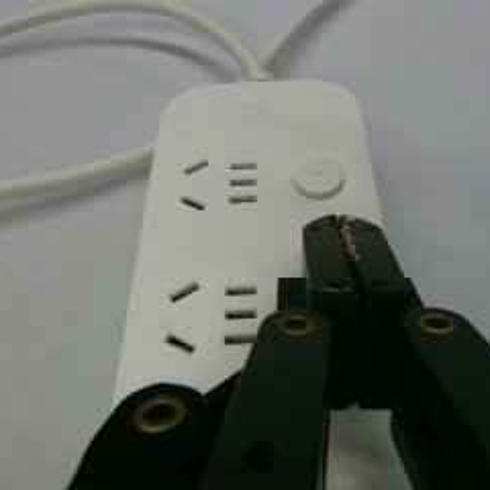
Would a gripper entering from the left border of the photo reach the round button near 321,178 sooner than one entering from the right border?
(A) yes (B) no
(B) no
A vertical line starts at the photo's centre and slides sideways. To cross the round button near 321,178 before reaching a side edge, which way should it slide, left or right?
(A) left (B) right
(B) right
